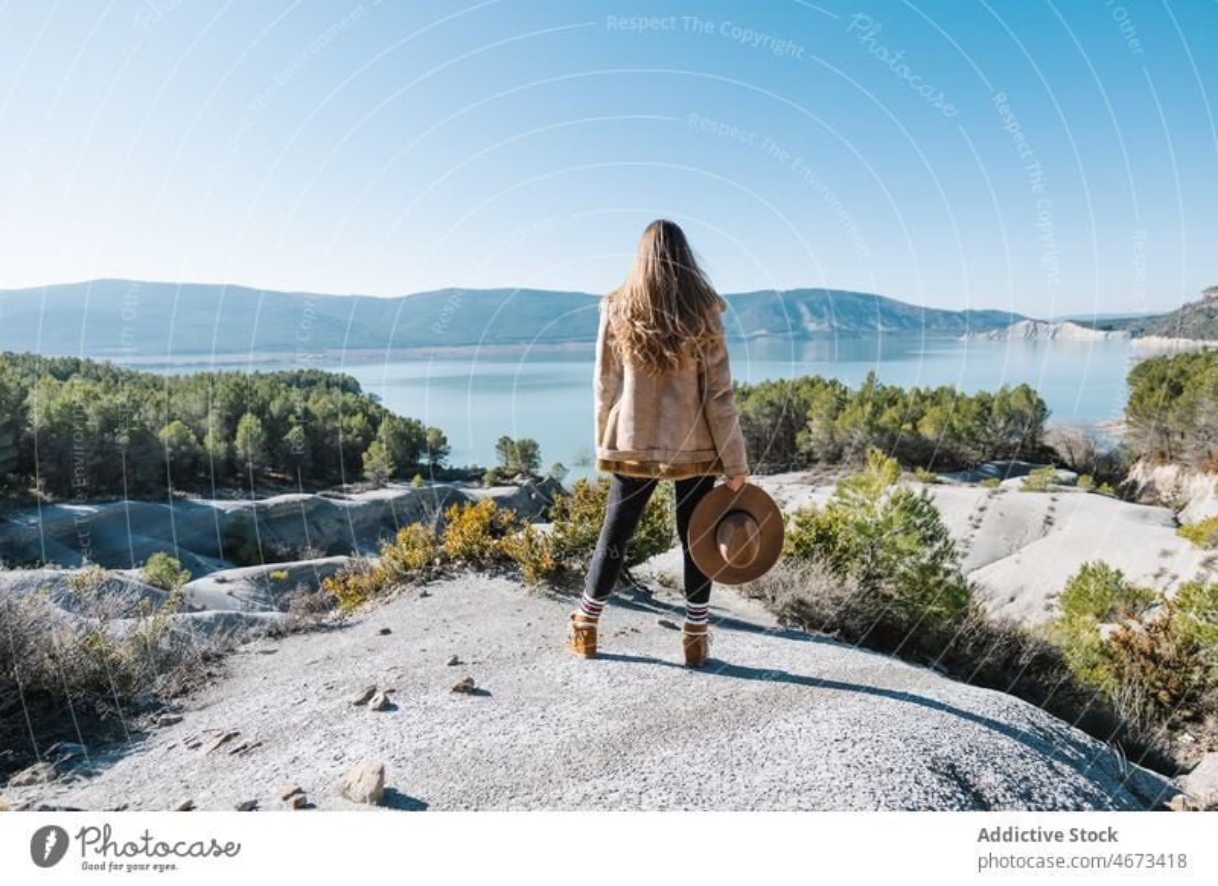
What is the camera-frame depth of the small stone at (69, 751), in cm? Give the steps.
Edges: (45, 755), (86, 750)
Physical size parallel to the image plane ≈ 19.3 cm
Apparent size = √((86 - 45)² + (755 - 750)²) = 41 px
Focal length ≈ 680 px
Depth = focal length · physical size / apparent size = 680 · 19.3 / 41 = 320.1 cm
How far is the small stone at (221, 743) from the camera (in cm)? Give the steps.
Edges: (202, 752), (236, 731)
Physical size parallel to the image plane ≈ 18.6 cm
Apparent size = √((236 - 202)² + (752 - 731)²) = 40 px
Depth = focal length · physical size / apparent size = 680 · 18.6 / 40 = 316.2 cm
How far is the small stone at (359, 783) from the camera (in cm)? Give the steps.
Edges: (339, 783), (385, 783)
Physical size parallel to the image plane ≈ 16.8 cm
Apparent size = 385 - 339 = 46 px
Depth = focal length · physical size / apparent size = 680 · 16.8 / 46 = 248.3 cm
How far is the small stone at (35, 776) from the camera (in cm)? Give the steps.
Edges: (5, 787), (56, 768)
Physical size parallel to the image plane ≈ 23.3 cm
Apparent size = √((56 - 5)² + (787 - 768)²) = 54 px
Depth = focal length · physical size / apparent size = 680 · 23.3 / 54 = 293.4 cm
